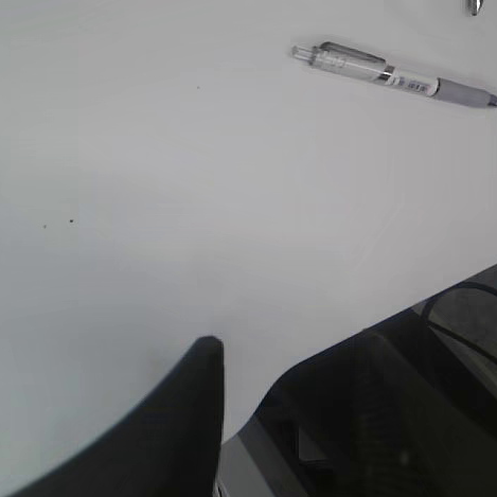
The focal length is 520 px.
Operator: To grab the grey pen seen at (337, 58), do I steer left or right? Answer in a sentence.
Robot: With the gripper as reference, the grey pen seen at (337, 58) sits to the right.
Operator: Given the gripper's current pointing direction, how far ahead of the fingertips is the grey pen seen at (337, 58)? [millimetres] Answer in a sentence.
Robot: The axial distance from the jaws to the grey pen seen at (337, 58) is 218 mm.
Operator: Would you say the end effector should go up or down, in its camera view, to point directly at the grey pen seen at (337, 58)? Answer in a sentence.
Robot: For the jaws to point directly at the grey pen seen at (337, 58), the camera frame direction is up.
